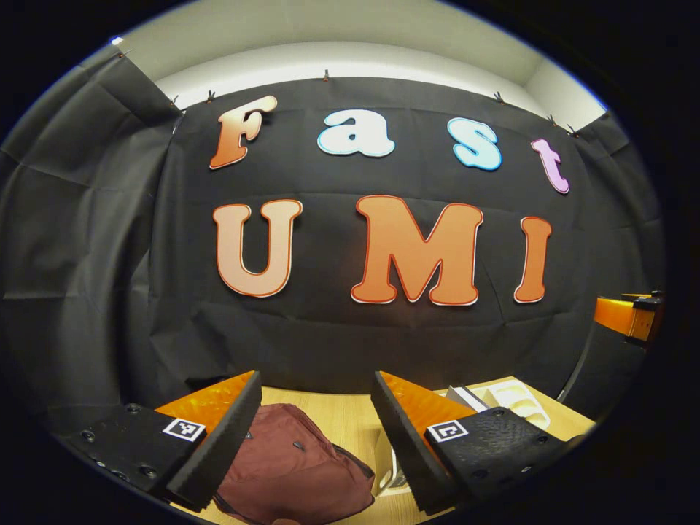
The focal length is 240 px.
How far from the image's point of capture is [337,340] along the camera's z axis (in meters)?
0.59

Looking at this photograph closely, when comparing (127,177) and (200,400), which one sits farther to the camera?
(127,177)

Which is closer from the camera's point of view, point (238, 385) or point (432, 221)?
point (238, 385)

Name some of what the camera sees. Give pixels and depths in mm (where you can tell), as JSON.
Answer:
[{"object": "dark red schoolbag", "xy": [294, 470]}, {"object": "white bookshelf", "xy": [510, 399]}, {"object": "light wooden table", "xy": [354, 427], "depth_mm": 475}]

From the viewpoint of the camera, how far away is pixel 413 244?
541mm

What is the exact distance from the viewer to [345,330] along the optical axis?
584 millimetres

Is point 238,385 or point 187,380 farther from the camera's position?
point 187,380

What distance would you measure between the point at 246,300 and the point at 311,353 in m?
0.25

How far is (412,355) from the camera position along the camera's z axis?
58.6cm

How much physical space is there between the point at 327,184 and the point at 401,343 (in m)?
0.51

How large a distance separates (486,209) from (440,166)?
17.7 centimetres

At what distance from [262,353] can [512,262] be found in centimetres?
78.1

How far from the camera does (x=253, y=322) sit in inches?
23.39

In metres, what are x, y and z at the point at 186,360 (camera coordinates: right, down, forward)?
(-0.518, 0.367, 0.555)

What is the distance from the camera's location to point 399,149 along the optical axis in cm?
55.3

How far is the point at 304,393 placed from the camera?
2.082ft

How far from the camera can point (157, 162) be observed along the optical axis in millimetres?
590

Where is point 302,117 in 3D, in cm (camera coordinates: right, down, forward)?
(-12.3, -50.3, 56.8)
